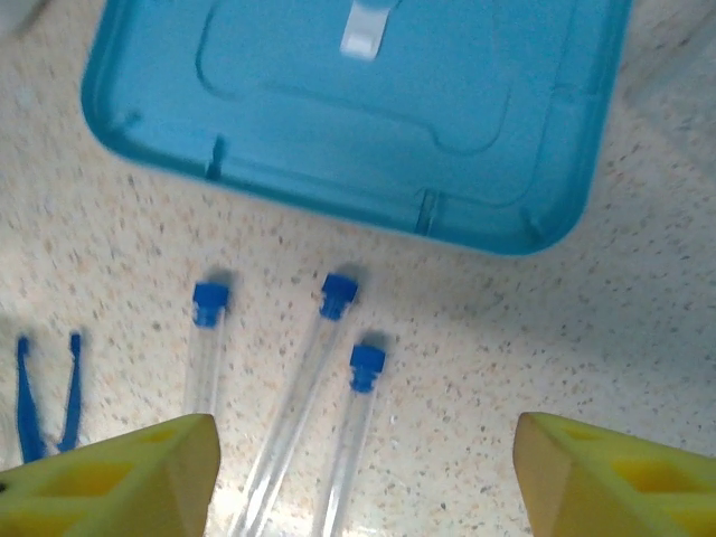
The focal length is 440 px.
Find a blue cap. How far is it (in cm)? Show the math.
Location: (339, 290)
Edge pixels: (329, 318), (344, 277)
Size in pixels = √((344 − 329)² + (318 − 277)²) = 44 px
Physical size ≈ 2.0 cm
Depth = focal length × physical size / size in pixels = 440 × 2.0 / 44 = 20.0 cm
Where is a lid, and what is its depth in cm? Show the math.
Location: (436, 120)
Edge pixels: (90, 126), (602, 126)
Size in pixels = 602 − 90 = 512 px
Physical size ≈ 24.4 cm
Depth = focal length × physical size / size in pixels = 440 × 24.4 / 512 = 21.0 cm
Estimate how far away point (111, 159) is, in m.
0.22
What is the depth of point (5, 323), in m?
0.21
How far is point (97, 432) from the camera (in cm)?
20.6
